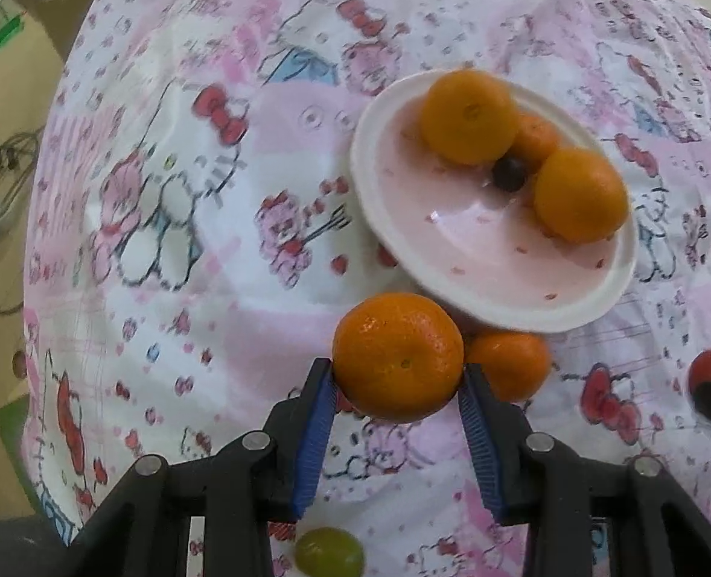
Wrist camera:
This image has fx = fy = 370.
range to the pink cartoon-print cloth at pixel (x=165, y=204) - 180mm
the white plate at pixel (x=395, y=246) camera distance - 177mm
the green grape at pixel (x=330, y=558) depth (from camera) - 131mm
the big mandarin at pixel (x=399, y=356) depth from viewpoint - 105mm
